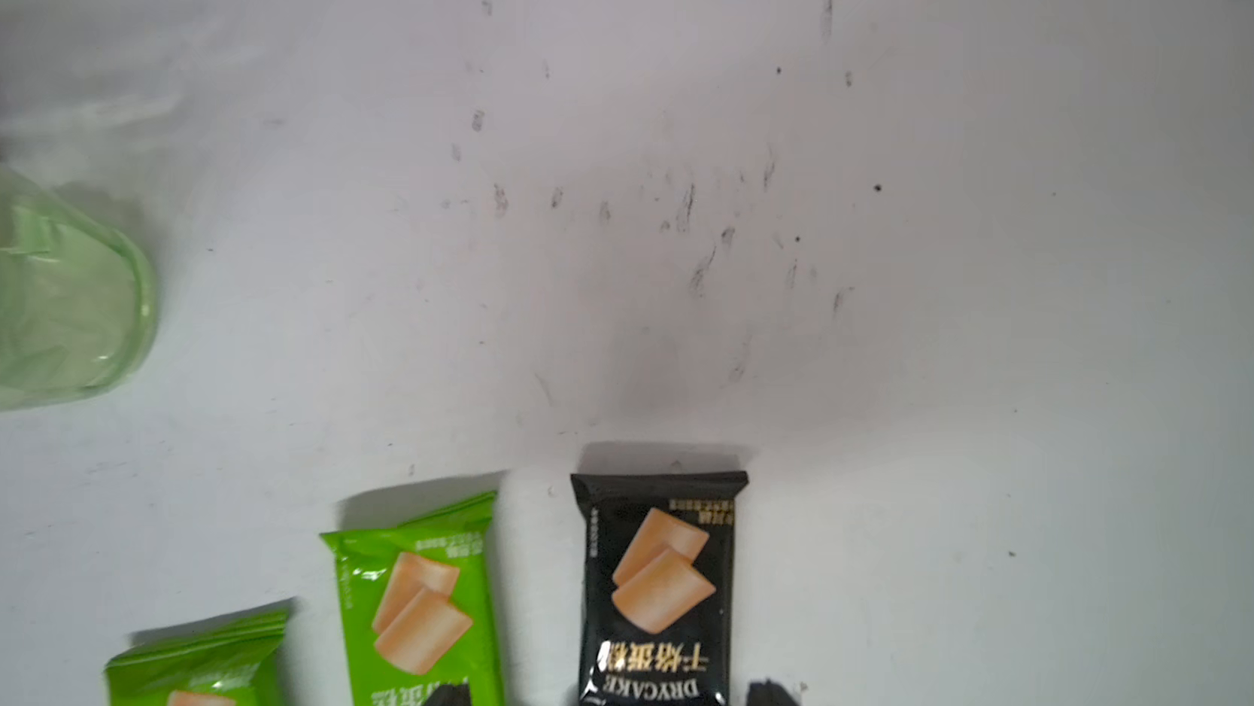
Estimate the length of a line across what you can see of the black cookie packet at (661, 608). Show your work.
Real size ~ 4.2 cm
Edge pixels: (584, 606), (730, 610)
Size in the image = sqrt((730 - 584)**2 + (610 - 606)**2) = 146 px
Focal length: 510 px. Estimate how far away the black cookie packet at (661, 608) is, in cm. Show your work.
Depth = focal length * real size / size in the image = 510 * 4.2 / 146 = 14.7 cm
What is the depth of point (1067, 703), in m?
0.16
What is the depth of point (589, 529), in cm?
14.7
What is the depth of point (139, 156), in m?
0.16
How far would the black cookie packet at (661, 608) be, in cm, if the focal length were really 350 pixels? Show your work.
Depth = focal length * real size / size in the image = 350 * 4.2 / 146 = 10.1 cm
